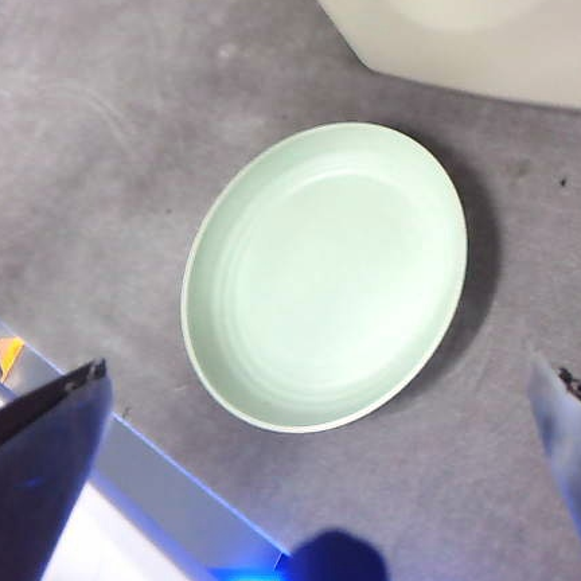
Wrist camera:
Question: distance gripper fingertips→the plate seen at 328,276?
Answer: 25.0 centimetres.

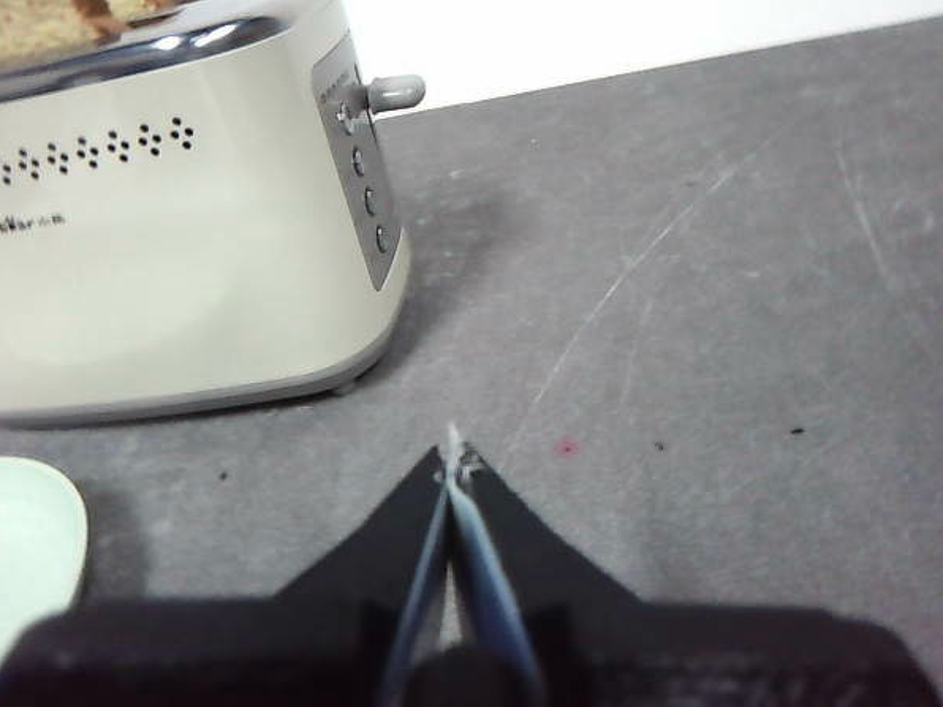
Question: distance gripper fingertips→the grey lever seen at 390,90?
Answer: 26.8 centimetres.

